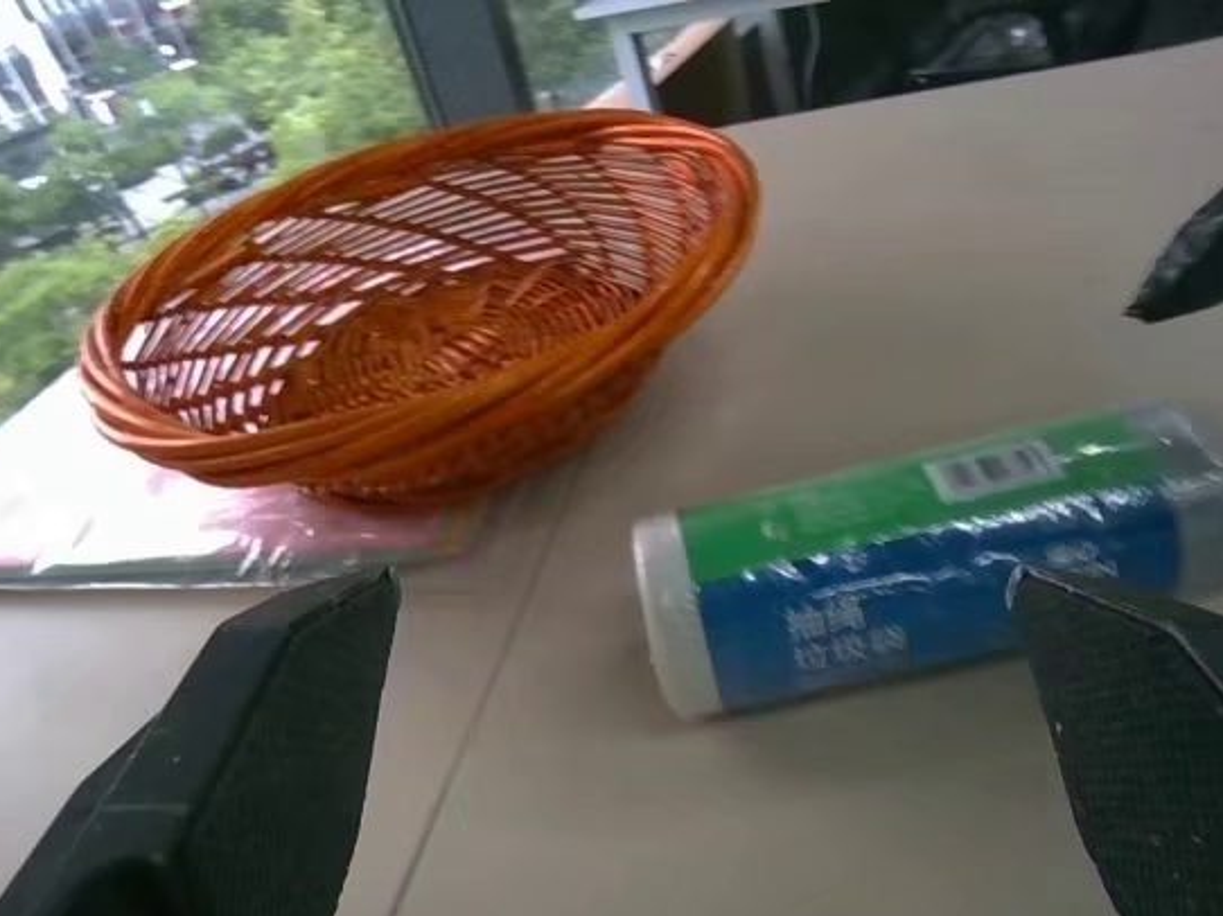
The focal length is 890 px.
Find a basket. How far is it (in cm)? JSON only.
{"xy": [420, 316], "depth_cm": 42.9}
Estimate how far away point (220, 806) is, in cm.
6.1
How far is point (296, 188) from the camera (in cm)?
43.1
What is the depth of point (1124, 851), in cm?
8.0
